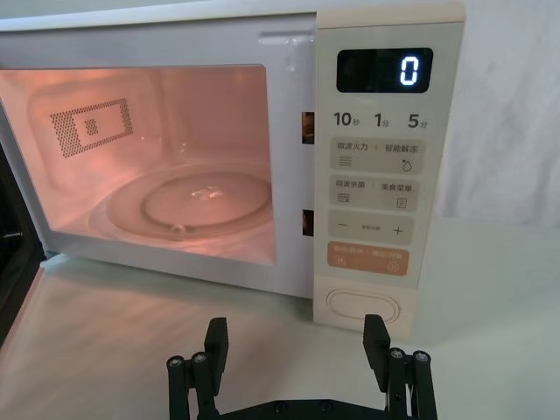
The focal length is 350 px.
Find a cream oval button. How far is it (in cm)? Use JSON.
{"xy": [348, 304], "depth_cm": 28.0}
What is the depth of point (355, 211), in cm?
24.3
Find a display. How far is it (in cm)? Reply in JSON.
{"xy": [395, 70], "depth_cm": 19.7}
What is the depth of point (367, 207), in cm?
23.8
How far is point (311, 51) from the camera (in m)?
0.207
